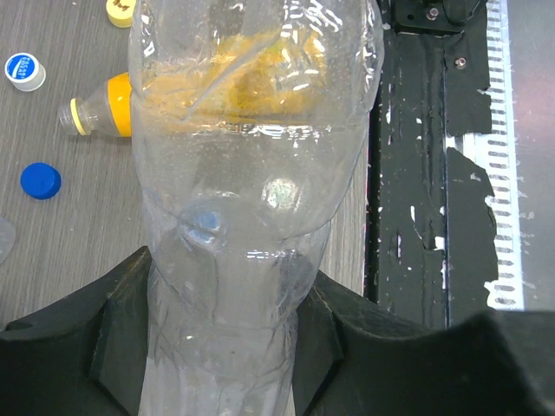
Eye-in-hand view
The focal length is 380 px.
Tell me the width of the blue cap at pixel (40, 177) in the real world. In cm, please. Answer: 3.2
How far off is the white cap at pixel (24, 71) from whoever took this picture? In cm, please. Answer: 32.6
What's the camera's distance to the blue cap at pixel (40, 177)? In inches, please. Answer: 12.3
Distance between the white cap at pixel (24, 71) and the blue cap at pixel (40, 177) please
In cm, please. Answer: 9.8
